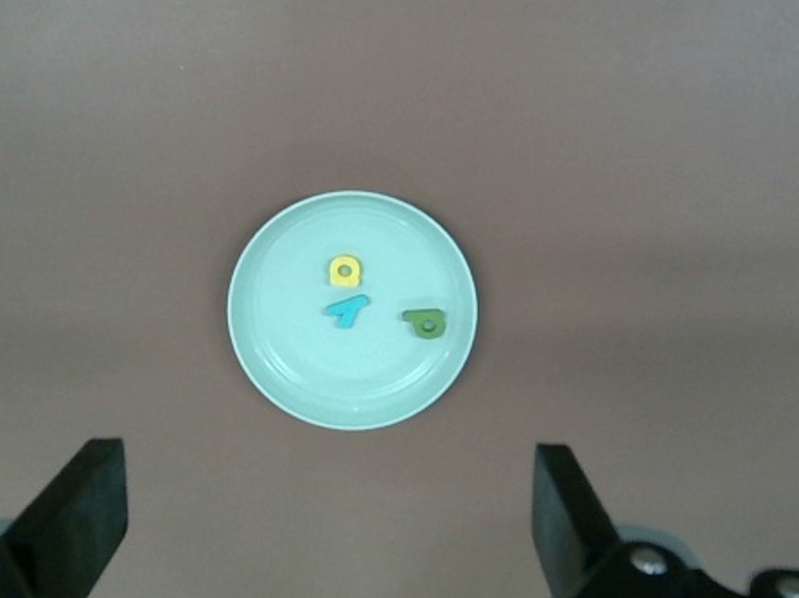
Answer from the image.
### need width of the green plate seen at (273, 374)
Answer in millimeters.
201 mm.

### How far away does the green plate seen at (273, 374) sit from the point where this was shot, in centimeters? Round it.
58 cm.

